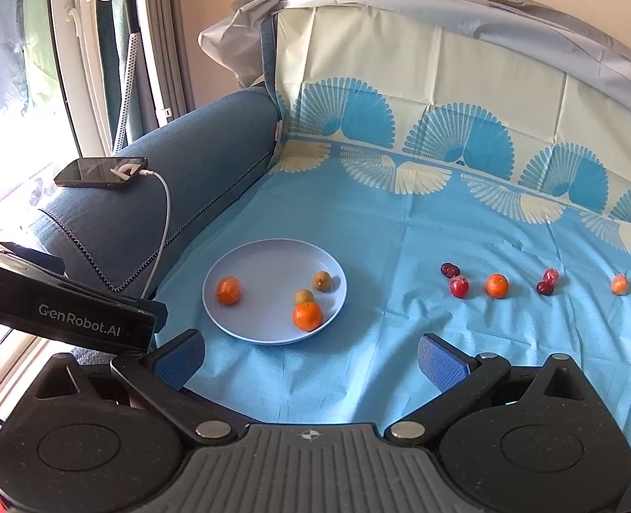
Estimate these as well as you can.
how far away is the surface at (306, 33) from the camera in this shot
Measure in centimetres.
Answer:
Roughly 68.8 centimetres from the viewpoint.
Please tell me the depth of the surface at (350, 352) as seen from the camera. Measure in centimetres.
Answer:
Approximately 39.5 centimetres.
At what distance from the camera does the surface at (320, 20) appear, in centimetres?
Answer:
65.9 centimetres from the camera.
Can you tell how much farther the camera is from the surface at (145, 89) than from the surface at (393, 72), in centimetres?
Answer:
About 16.6 centimetres.
